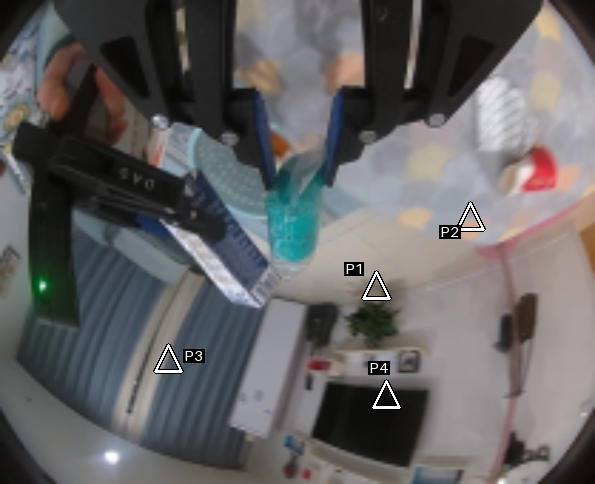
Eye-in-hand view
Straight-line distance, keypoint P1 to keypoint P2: 5.8 ft.
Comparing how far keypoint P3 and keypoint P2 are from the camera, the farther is keypoint P3.
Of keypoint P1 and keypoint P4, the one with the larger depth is keypoint P1.
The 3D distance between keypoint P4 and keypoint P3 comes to 7.2 ft.
